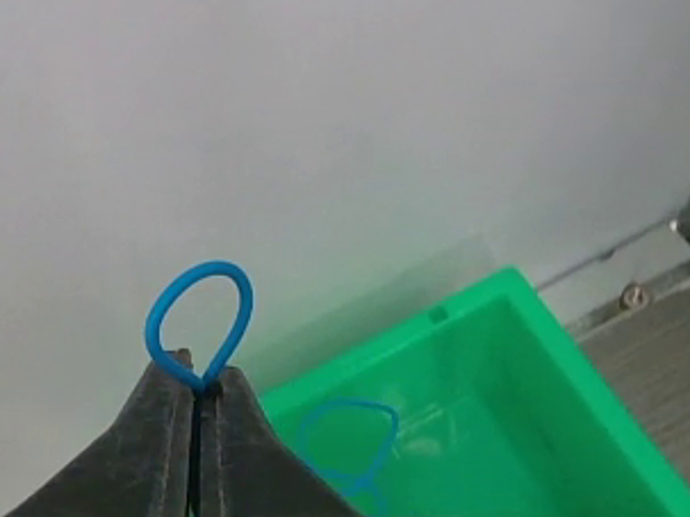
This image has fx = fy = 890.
### distance camera the spot at (194, 408)
roughly 11.9 centimetres

### The spot at (392, 242) is how far from the camera?
roughly 35.1 centimetres

### Who's closer to the camera, the spot at (74, 3) or the spot at (87, 454)?
the spot at (87, 454)

### Compute the depth of the spot at (686, 294) in camera coordinates.
roughly 42.7 centimetres

### Out of the spot at (92, 44) and the spot at (663, 35), which one is the farther away?
the spot at (663, 35)

### Calculate the distance from the spot at (686, 294) to the spot at (92, 44).
roughly 31.1 centimetres

